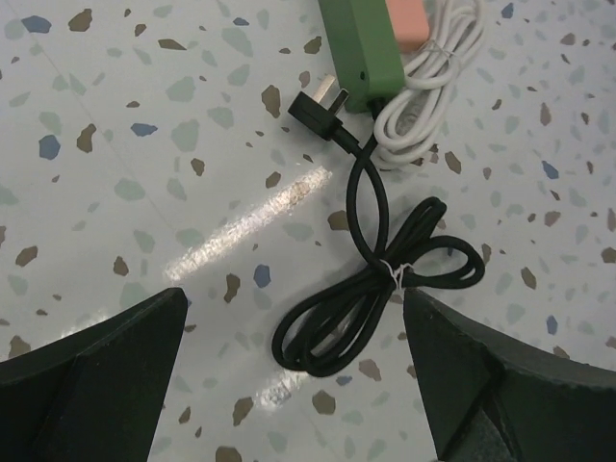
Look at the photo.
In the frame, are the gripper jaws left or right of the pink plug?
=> Left
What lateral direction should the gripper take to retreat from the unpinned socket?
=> Left
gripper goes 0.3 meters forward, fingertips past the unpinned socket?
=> Yes
